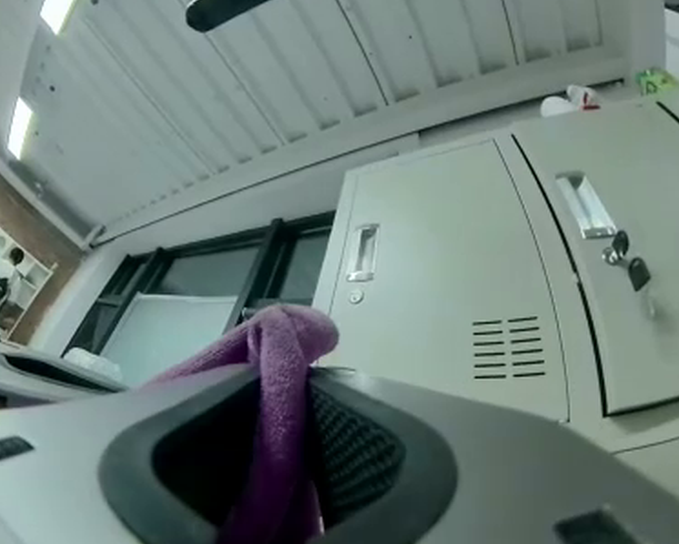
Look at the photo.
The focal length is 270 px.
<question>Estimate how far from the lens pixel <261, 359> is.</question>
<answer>Roughly 99 millimeters from the viewpoint.</answer>
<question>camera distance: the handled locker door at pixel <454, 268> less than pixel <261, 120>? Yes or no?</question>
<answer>Yes.</answer>
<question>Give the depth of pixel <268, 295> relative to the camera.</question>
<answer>Pixel <268, 295> sits about 1612 millimeters away.</answer>
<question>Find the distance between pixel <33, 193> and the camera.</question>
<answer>It's 2104 millimeters away.</answer>
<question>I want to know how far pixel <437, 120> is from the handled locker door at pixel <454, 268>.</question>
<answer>My estimate is 1201 millimeters.</answer>
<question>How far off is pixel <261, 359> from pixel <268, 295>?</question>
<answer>I'd say 1566 millimeters.</answer>
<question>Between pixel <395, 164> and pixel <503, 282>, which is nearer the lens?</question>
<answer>Pixel <503, 282> is closer.</answer>
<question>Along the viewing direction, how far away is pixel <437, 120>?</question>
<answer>Looks like 1221 millimeters.</answer>
